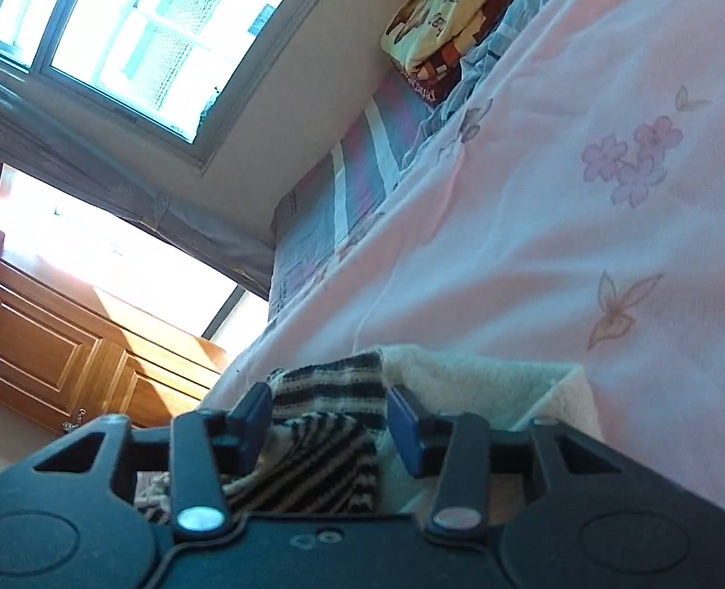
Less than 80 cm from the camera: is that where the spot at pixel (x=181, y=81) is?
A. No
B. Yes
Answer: A.
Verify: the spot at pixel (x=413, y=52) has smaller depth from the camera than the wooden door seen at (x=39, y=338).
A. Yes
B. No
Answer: A.
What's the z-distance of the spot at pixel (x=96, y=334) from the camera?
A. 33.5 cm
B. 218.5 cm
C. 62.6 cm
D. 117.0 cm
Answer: B.
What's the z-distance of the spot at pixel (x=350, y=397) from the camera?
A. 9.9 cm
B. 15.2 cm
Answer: B.
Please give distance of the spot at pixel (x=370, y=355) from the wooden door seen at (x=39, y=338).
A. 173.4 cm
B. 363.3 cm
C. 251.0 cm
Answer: C.
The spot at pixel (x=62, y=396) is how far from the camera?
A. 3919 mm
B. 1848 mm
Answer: B.
